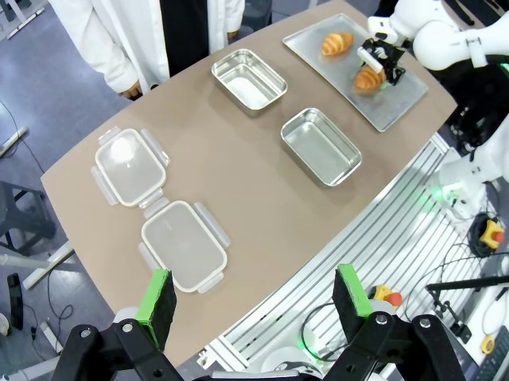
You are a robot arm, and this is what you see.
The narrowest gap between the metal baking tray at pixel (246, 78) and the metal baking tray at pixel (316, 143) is 62 mm.
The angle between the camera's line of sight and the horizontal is 73°.
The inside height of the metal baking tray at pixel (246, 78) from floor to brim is 51 mm.
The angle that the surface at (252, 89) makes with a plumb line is 89°.
